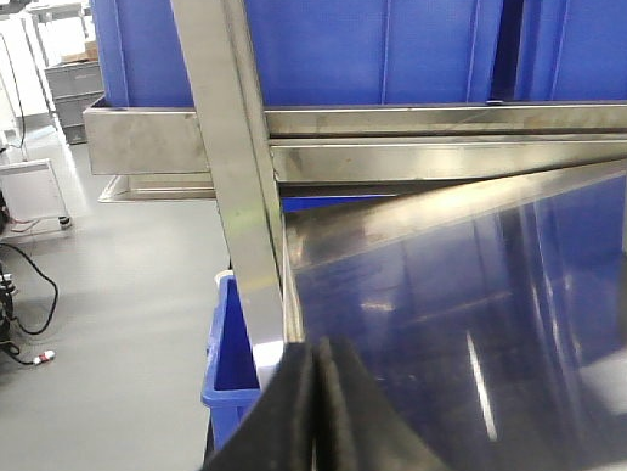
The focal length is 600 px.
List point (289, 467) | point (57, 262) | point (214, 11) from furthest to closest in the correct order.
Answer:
point (57, 262)
point (214, 11)
point (289, 467)

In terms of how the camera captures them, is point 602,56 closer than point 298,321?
No

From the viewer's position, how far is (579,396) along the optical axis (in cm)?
33.8

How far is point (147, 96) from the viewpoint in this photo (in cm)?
69.7

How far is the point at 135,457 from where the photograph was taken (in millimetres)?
1562

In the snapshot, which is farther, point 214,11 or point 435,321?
point 214,11

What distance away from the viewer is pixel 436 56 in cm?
65.2

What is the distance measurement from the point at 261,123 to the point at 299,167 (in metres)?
0.060

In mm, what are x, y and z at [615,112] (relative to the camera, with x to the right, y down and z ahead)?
(325, -133, 654)

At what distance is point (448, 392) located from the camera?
0.355 meters

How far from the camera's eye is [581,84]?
66.7 cm

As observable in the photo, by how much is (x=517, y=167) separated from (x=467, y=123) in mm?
72

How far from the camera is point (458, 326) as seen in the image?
414mm

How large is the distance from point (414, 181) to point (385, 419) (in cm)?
58.8

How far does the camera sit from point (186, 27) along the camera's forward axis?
58.7cm

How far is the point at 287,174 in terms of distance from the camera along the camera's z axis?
640 mm

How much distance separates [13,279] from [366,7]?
8.083 ft

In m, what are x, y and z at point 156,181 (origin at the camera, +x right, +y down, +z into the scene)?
(-0.178, -0.060, 0.679)

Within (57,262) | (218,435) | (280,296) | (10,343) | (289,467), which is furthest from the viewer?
(57,262)

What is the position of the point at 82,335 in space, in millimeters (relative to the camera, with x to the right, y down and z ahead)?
(-817, 352, 2137)

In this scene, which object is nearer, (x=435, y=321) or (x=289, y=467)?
(x=289, y=467)

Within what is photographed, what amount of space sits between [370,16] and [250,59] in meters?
0.136

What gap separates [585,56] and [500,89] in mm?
113
